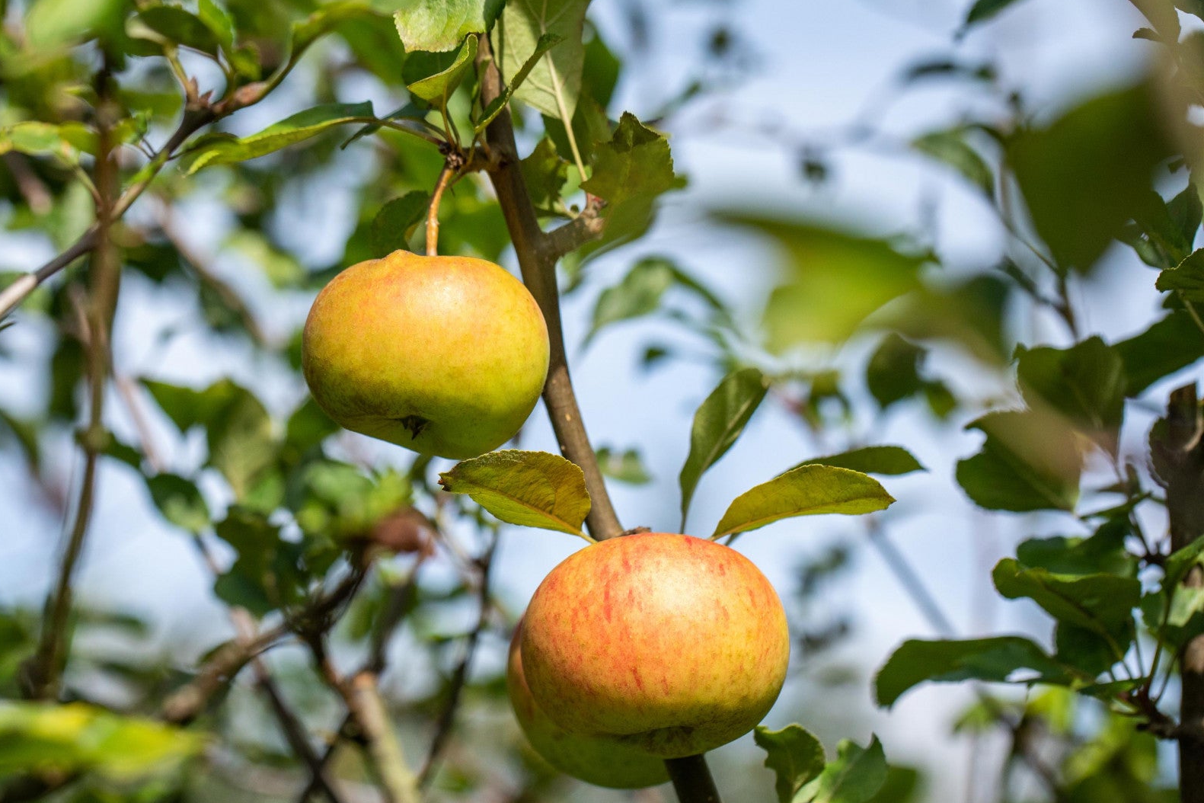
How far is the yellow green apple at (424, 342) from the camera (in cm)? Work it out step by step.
Opposite edges: (302, 355), (548, 355)
True size ≈ 6.3 cm
Apparent size = 548 - 302 = 246 px
Focal length ≈ 4550 px
Depth = focal length * true size / apparent size = 4550 * 6.3 / 246 = 116.5 cm
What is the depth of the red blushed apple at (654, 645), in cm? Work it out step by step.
Opposite edges: (521, 645), (789, 645)
True size ≈ 6.8 cm
Apparent size = 789 - 521 = 268 px
Depth = focal length * true size / apparent size = 4550 * 6.8 / 268 = 115.4 cm
